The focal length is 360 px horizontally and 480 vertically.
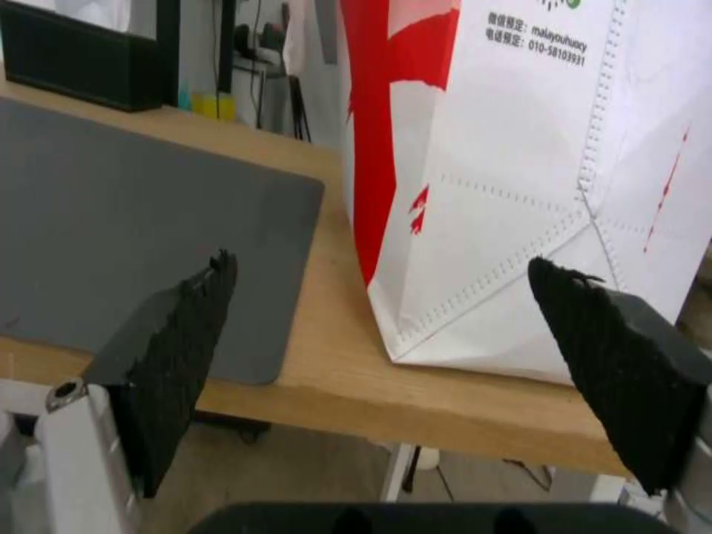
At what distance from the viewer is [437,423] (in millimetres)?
217

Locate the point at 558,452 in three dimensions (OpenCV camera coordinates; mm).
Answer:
(129, 89, 228)

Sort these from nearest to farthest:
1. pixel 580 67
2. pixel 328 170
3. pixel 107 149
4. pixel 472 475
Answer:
pixel 580 67, pixel 107 149, pixel 328 170, pixel 472 475

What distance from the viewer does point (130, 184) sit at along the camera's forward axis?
14.72 inches

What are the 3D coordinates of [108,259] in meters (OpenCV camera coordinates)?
(-0.183, -0.003, 0.266)

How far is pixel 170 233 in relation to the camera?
318mm

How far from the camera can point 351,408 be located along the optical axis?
0.686 feet

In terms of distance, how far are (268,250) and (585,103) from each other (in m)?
0.26

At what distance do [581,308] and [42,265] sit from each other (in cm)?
31.0

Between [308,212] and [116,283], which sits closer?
[116,283]

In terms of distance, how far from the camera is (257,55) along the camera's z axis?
6.293 feet

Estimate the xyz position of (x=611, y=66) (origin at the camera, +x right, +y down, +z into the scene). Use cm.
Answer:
(14.3, -8.4, 19.9)

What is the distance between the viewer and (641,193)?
212 millimetres

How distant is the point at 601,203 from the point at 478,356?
10.0cm

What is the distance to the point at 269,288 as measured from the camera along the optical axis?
0.28 meters

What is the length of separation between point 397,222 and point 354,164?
2.58 inches

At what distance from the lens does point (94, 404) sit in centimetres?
6.9

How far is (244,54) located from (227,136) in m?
1.36

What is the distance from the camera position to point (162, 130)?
58.6 centimetres

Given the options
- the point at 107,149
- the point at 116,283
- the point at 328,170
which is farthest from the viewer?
the point at 328,170

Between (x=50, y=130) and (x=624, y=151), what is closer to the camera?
(x=624, y=151)

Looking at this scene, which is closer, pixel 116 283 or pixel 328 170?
pixel 116 283

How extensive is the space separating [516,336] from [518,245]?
1.75 inches
